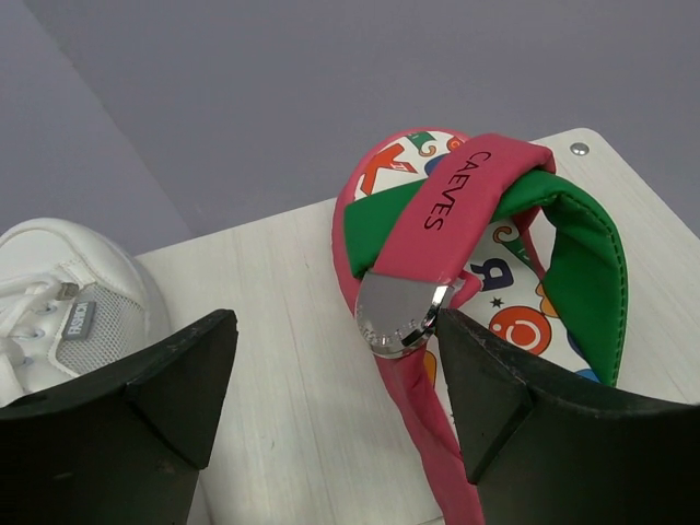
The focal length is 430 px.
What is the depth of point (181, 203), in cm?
64.8
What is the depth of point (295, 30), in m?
0.363
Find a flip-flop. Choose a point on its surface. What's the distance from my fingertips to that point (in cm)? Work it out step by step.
Where the fingertips would meet: pixel (336, 315), depth ~ 14.9 cm
Flip-flop: pixel (409, 229), depth ~ 18.3 cm
Forward = object depth - fingertip depth = 18.3 - 14.9 = 3.4 cm
Right of the fingertips ~ 3.0 cm
Down from the fingertips ~ -3.3 cm
Straight-line distance = sqrt(forward**2 + right**2 + down**2) = sqrt(3.4**2 + 3.0**2 + (-3.3)**2) = 5.6 cm
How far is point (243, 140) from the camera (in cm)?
49.6
